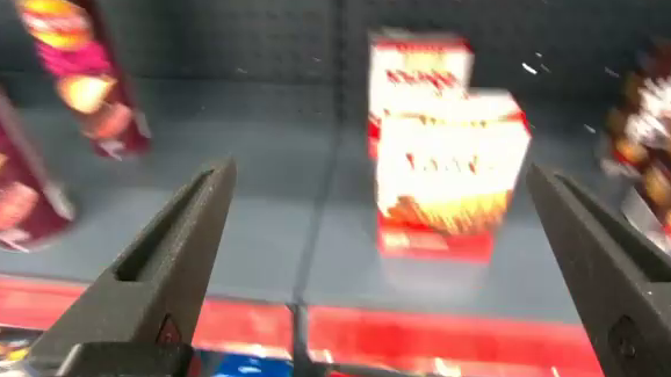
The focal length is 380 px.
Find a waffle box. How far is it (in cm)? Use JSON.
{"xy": [453, 149], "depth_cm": 27.9}
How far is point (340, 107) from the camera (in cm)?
51.5
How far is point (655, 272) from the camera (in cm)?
7.9
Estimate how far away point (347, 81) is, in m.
0.496
